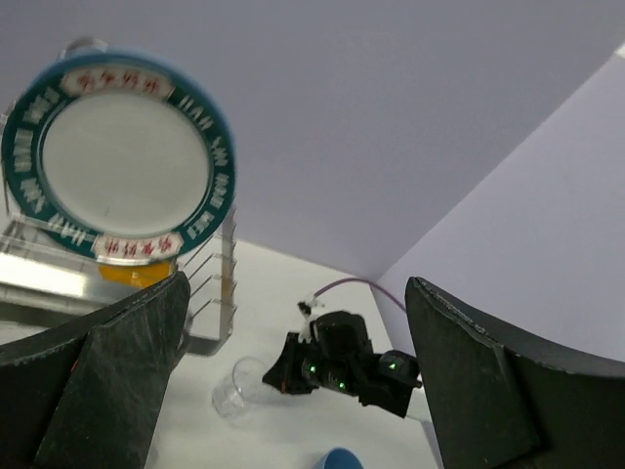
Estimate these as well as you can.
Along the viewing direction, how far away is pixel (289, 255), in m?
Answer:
1.136 metres.
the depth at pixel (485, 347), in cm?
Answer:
8.1 centimetres.
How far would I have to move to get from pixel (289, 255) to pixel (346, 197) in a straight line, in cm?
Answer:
25.0 centimetres.
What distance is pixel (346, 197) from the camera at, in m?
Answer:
1.025 metres.
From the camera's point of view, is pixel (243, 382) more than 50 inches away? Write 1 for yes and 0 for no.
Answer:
0
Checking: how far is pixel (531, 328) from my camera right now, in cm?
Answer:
82.6 centimetres.
